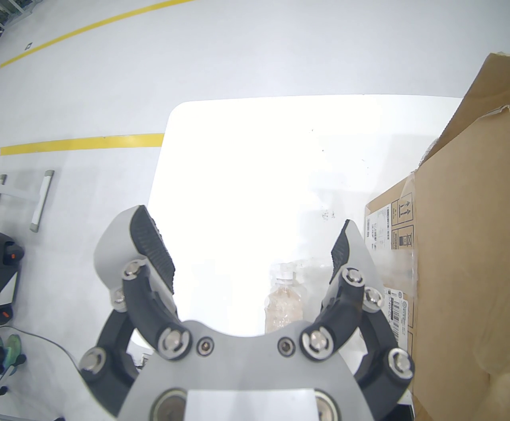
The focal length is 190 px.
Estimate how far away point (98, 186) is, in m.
1.278
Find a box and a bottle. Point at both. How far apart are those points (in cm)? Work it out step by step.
Box: at (454, 231), depth ≈ 13.5 cm
Bottle: at (284, 307), depth ≈ 32.1 cm
Offset across the image ≈ 17.5 cm
Depth offset = 32.1 - 13.5 = 18.6 cm
Straight-line distance = sqrt(offset across the image^2 + depth offset^2) = sqrt(17.5^2 + 18.6^2) = 25.5 cm
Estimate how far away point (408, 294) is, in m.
0.189
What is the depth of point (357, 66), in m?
1.144
